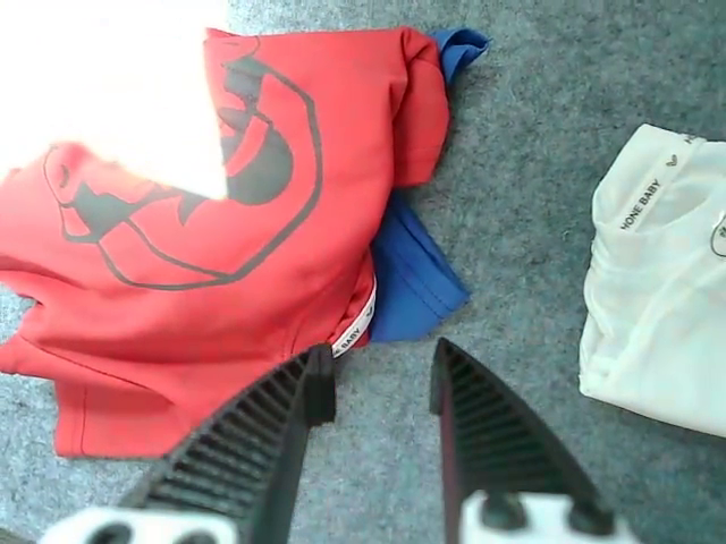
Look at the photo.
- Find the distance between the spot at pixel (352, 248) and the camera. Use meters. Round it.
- about 0.22 meters
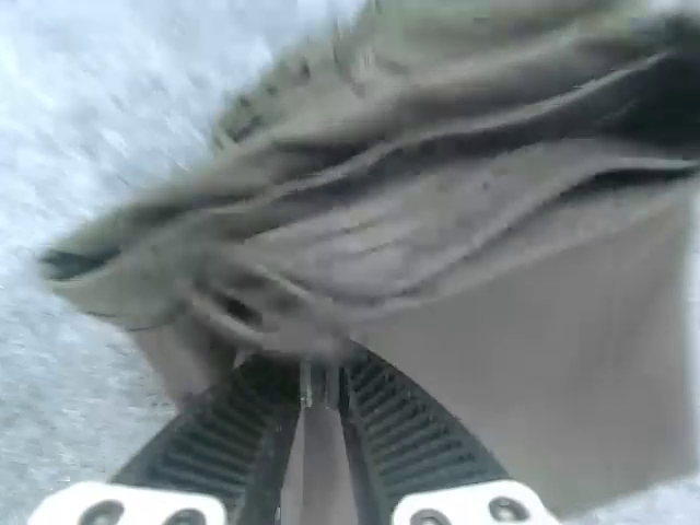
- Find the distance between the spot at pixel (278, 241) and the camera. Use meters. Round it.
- about 0.12 meters
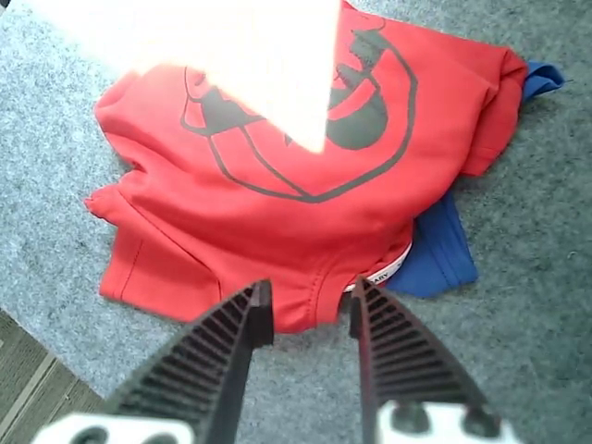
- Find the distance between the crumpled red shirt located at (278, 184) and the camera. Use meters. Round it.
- about 0.22 meters
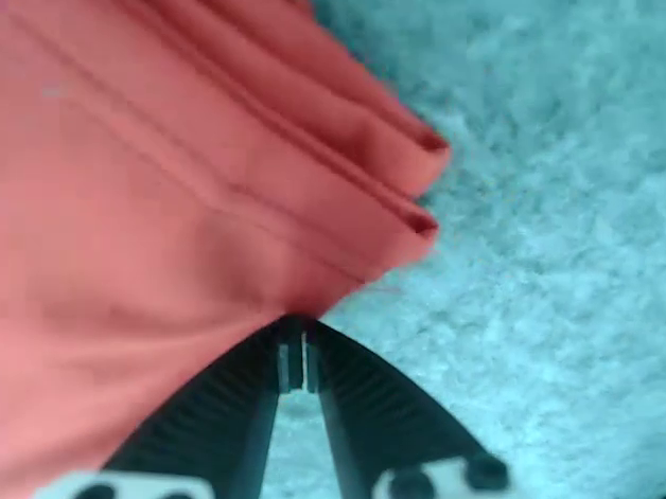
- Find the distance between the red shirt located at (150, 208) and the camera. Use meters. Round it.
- about 0.10 meters
